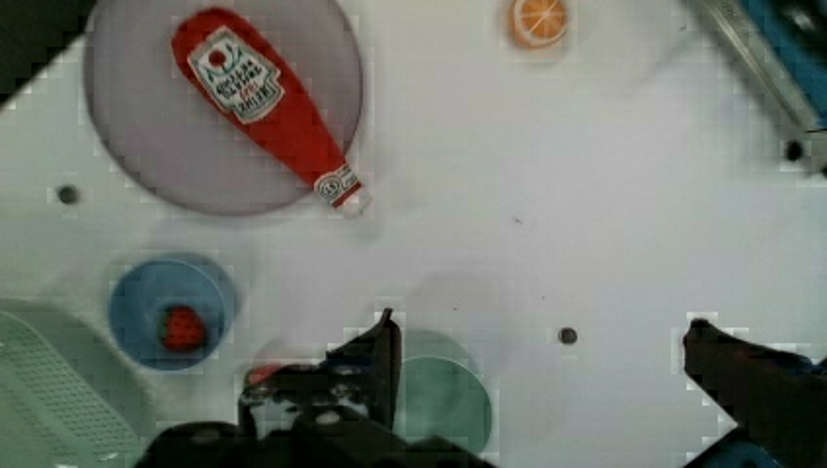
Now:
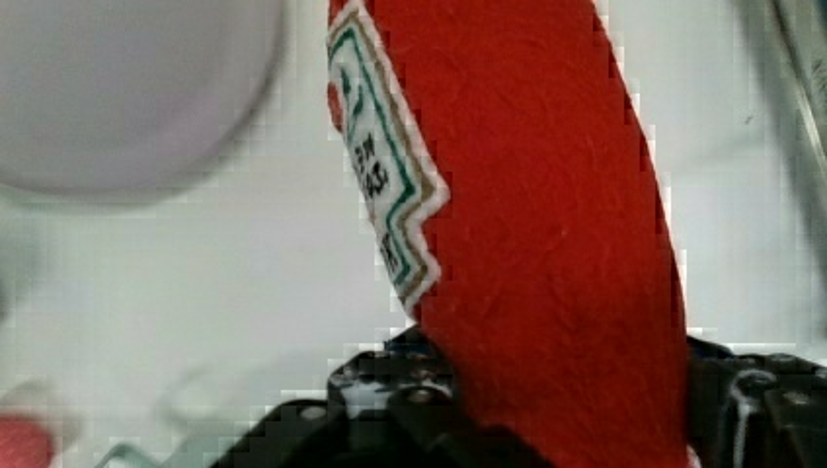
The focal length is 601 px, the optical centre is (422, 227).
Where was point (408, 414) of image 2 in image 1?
on the gripper
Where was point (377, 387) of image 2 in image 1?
moved
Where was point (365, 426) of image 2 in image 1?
on the gripper
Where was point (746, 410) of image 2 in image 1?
on the gripper
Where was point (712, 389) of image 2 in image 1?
on the gripper
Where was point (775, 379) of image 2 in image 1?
on the gripper
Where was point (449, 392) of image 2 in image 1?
on the gripper
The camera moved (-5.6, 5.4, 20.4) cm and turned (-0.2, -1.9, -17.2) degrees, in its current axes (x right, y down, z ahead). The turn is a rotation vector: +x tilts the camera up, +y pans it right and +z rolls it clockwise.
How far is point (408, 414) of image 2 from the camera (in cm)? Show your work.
Same point in image 1: it moves with the camera, so can't triangulate
Estimated depth ≈ 10.2 cm
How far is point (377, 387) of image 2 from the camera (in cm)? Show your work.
Same point in image 1: it moved, so can't triangulate
Estimated depth ≈ 11.0 cm
